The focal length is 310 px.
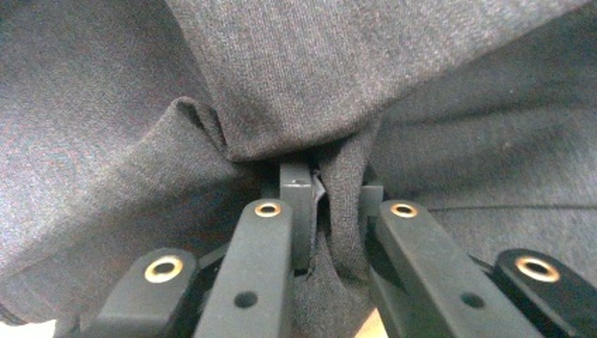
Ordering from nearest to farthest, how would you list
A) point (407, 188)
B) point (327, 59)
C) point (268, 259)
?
point (268, 259) → point (327, 59) → point (407, 188)

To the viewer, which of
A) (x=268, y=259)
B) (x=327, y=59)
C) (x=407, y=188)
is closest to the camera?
(x=268, y=259)

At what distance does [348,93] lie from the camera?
85 millimetres

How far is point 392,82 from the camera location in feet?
0.266

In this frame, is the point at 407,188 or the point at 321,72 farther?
the point at 407,188

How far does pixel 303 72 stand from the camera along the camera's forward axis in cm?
8.6

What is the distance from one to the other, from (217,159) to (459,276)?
0.262 feet

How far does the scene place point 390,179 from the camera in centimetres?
14.4

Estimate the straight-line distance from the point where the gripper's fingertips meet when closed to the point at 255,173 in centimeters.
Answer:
2.7

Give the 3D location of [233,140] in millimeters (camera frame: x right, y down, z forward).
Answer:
(-21, -9, 98)

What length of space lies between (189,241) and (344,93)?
86 mm

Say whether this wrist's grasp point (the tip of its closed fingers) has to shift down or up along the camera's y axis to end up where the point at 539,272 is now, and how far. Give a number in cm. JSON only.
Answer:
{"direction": "down", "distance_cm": 2.0}

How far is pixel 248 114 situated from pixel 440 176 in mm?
95

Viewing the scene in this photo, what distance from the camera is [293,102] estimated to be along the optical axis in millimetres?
88

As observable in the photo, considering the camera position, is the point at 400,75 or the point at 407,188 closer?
the point at 400,75

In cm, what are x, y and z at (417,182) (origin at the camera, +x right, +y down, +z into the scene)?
(5.5, 0.6, 14.2)

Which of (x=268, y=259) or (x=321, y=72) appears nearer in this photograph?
(x=268, y=259)

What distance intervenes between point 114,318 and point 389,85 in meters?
0.080

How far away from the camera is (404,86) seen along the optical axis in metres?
0.081

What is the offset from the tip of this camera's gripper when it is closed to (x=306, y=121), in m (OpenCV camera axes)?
(-0.008, -0.016, -0.023)

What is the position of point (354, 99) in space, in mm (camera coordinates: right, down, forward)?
(15, -19, 85)

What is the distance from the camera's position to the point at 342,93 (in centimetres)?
8.6

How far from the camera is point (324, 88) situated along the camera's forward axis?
8.6 cm

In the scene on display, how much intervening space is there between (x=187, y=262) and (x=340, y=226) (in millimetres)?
43

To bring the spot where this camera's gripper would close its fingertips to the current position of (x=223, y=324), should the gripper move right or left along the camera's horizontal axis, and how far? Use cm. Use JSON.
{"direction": "left", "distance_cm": 2.2}

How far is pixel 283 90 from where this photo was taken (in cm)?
8.7

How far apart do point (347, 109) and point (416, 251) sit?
0.135 ft
